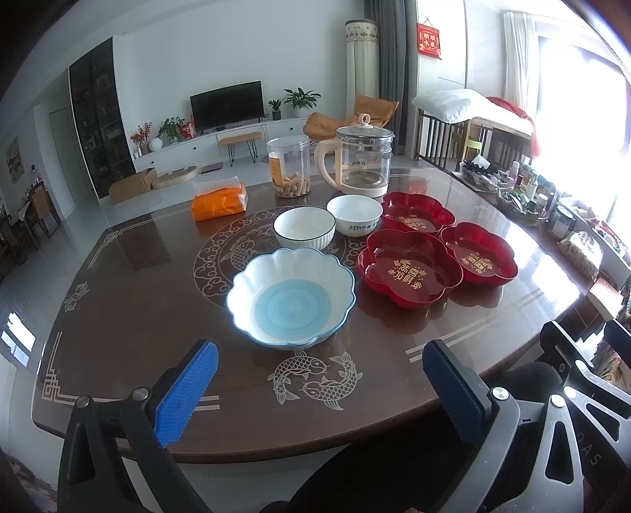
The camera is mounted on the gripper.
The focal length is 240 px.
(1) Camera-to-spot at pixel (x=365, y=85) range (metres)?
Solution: 2.09
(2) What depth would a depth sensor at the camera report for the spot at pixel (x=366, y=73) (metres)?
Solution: 2.00
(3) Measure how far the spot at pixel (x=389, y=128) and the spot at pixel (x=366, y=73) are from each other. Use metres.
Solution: 0.72
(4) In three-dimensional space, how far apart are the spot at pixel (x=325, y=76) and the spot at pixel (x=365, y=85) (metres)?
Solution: 0.53
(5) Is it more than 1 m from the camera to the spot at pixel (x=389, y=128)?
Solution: Yes.
